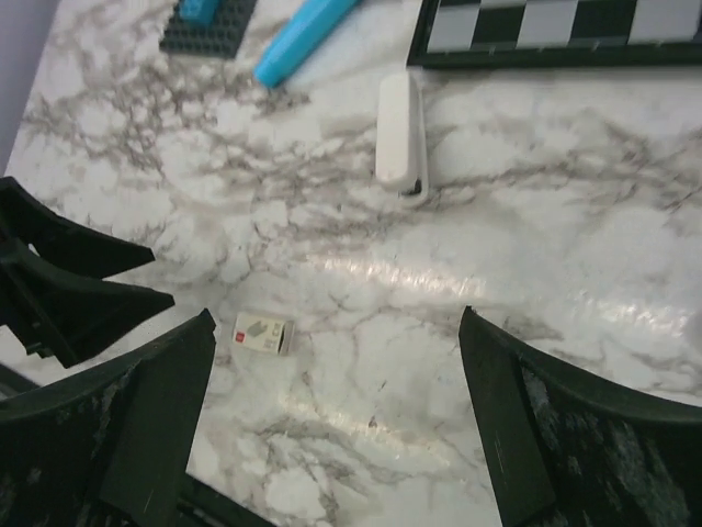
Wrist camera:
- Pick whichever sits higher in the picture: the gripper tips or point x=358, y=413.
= The gripper tips
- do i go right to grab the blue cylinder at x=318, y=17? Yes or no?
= No
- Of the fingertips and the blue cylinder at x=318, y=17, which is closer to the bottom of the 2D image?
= The fingertips
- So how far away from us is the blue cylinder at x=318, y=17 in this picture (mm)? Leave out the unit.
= 403
